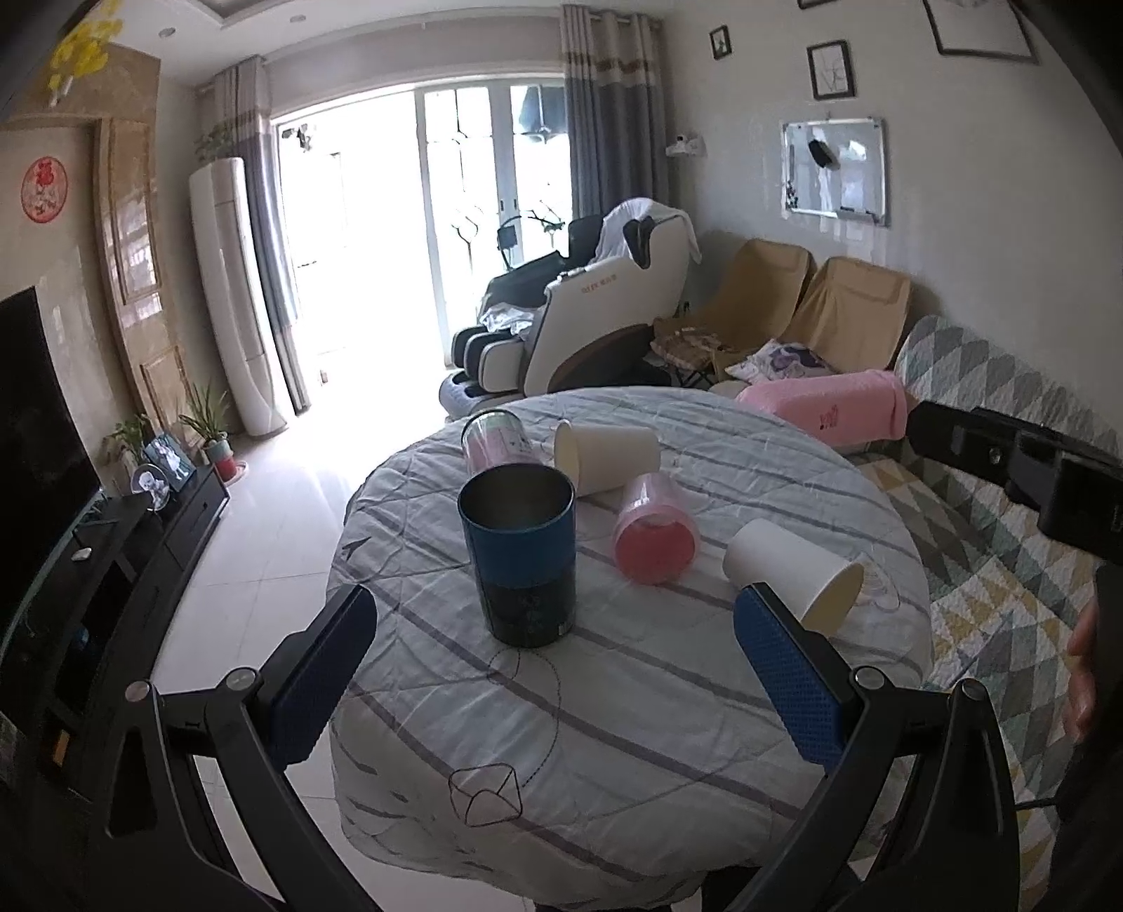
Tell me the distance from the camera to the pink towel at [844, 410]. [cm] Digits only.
91.6
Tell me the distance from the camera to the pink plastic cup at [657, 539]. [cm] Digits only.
29.1
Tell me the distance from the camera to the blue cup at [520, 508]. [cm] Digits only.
26.5
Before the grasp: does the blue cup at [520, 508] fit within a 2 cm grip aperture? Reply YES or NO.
NO.
